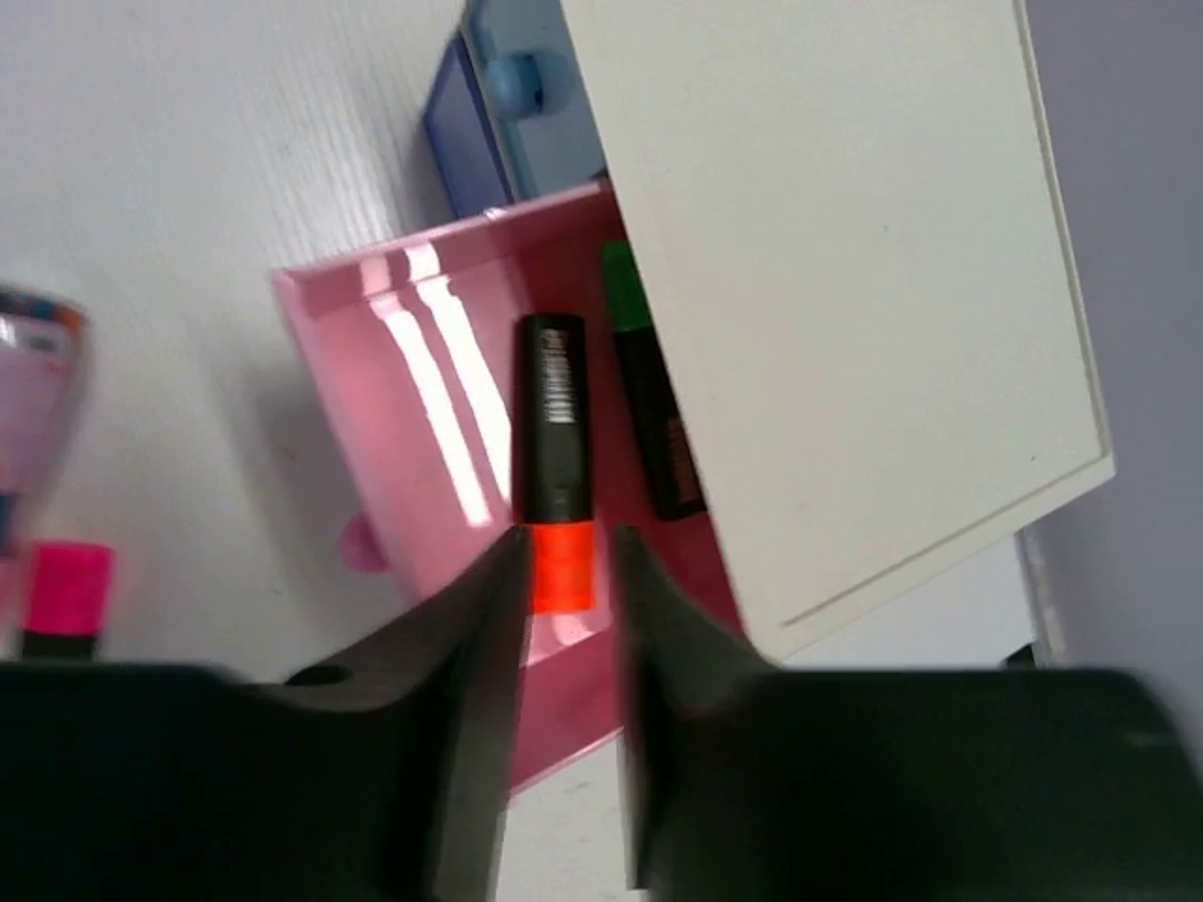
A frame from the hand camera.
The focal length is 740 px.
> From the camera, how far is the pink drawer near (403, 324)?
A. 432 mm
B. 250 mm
B
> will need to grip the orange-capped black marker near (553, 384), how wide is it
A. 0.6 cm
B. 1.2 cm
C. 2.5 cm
C
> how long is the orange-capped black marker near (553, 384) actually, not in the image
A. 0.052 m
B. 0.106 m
B
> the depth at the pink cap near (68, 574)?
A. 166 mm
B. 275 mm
B
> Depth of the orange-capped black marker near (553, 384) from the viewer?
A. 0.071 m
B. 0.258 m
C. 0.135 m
B
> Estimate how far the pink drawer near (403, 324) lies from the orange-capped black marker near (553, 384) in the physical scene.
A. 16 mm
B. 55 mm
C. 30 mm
B
